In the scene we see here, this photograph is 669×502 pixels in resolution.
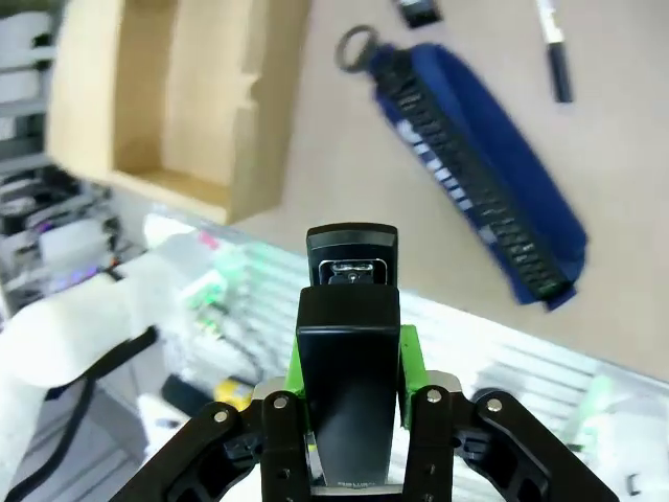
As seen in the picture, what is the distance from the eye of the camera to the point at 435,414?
0.10 m

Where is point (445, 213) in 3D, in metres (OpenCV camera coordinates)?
(0.098, -0.039, 0.325)

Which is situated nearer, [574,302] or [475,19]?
[475,19]

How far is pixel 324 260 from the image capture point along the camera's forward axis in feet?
0.43

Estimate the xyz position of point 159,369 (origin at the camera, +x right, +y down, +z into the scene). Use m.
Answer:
(-1.119, 0.709, 2.198)

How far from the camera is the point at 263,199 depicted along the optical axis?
36.0 cm

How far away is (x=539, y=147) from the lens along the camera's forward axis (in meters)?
0.27

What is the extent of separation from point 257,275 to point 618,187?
0.53m

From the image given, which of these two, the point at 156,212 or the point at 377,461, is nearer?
the point at 377,461

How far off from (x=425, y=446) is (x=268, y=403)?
0.04 metres

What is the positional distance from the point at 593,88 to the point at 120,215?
2.21 metres

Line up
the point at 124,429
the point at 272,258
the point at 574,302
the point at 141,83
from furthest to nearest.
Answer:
the point at 124,429, the point at 272,258, the point at 141,83, the point at 574,302

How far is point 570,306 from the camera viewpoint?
30.1cm

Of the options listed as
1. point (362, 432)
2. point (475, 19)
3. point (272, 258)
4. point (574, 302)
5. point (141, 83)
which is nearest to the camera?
point (362, 432)

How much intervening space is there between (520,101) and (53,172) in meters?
2.37

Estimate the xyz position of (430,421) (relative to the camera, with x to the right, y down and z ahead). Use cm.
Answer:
(2.5, 4.3, 9.2)

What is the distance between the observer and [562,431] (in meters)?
0.47

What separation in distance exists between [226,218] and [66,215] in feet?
6.89

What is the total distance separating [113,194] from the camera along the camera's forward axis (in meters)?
1.90

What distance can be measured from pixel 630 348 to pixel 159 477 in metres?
0.39

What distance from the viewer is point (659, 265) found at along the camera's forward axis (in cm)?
25.0

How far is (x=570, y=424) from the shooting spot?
0.46m
